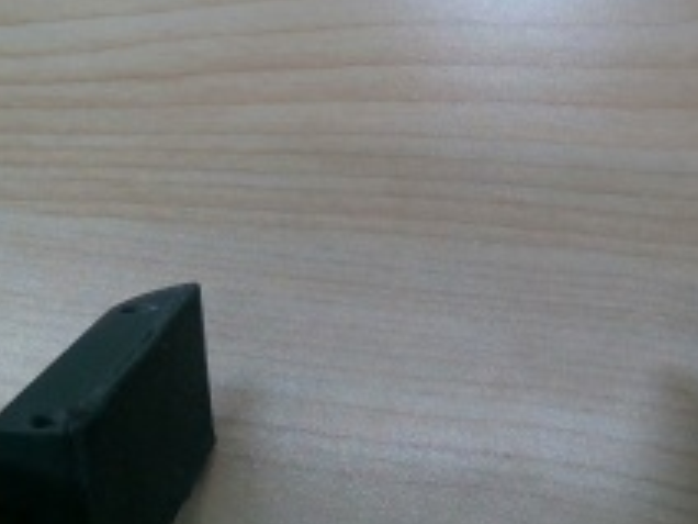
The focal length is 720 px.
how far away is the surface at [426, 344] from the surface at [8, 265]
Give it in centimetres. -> 7 cm
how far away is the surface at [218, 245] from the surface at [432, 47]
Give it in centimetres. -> 6 cm
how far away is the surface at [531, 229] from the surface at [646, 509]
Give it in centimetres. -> 5 cm
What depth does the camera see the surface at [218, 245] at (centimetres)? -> 12 cm
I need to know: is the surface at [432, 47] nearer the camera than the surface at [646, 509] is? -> no
